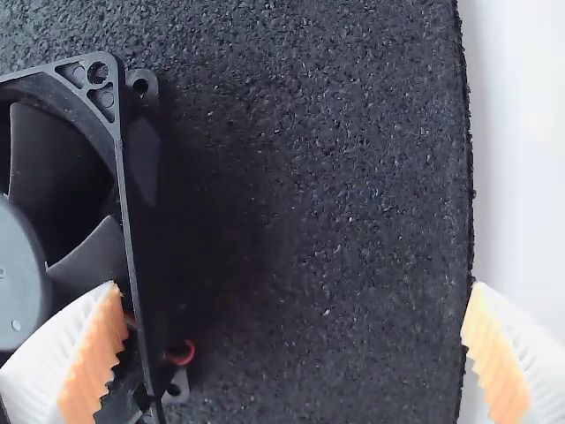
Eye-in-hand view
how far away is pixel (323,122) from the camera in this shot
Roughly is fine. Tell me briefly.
Roughly 12 cm.

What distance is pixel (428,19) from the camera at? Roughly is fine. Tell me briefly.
Depth: 11 cm.

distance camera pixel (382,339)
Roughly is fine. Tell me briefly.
It's 13 cm away.

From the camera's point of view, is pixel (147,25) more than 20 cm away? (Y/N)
N.

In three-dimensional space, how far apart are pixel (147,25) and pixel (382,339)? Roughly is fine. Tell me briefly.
Around 11 cm, point to point.

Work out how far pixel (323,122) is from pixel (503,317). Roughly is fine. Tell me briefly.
Around 7 cm, point to point.

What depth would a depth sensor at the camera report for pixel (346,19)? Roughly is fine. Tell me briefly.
Looks like 11 cm.

